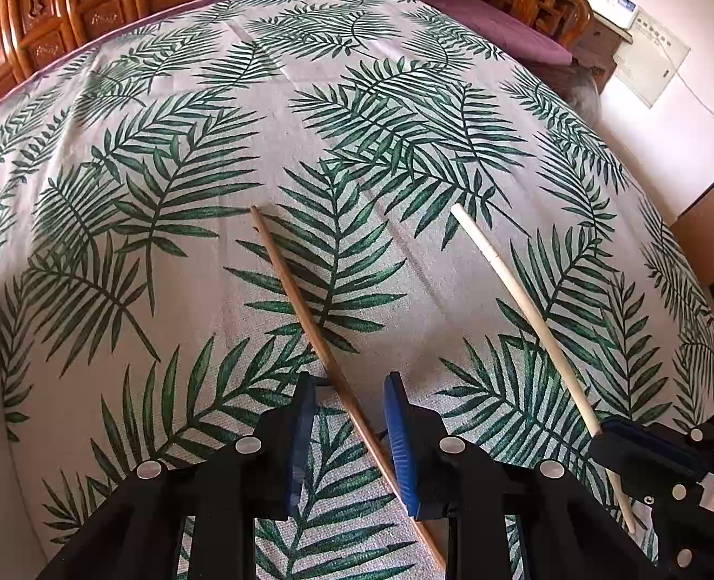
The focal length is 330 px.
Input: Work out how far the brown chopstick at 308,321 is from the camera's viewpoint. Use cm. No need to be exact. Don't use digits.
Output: fourteen centimetres
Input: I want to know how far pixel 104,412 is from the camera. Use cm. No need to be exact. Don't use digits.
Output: eleven centimetres
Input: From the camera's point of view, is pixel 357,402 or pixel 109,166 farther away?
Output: pixel 109,166
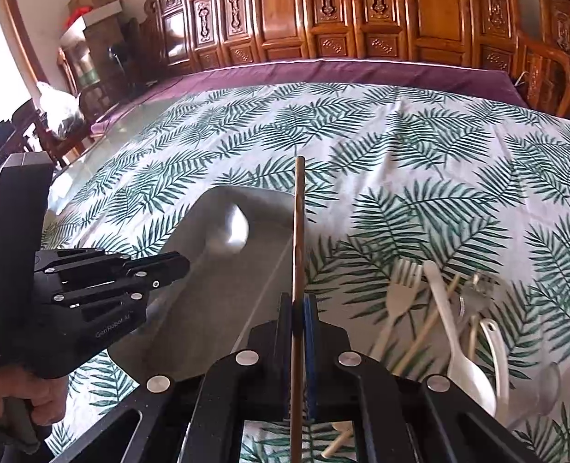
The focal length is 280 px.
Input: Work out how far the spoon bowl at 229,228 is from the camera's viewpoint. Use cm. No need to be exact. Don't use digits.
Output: thirty-one centimetres
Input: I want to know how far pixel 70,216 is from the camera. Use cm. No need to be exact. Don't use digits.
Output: forty-six centimetres
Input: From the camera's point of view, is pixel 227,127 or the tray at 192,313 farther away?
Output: pixel 227,127
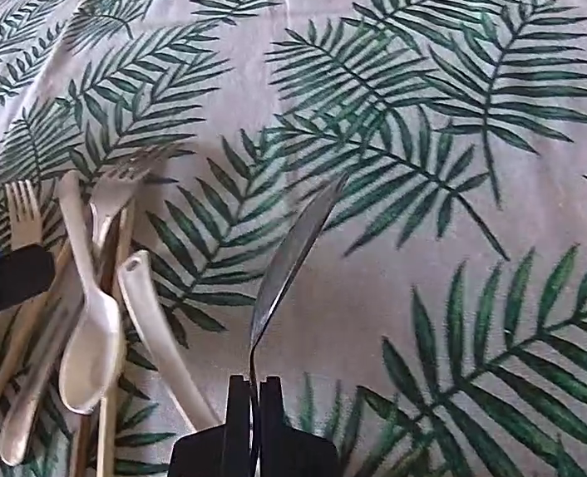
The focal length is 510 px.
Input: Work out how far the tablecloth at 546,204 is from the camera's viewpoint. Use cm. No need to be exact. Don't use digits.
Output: eighteen centimetres
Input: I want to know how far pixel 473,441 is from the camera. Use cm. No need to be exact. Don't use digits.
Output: fourteen centimetres
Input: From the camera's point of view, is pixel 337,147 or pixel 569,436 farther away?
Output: pixel 337,147
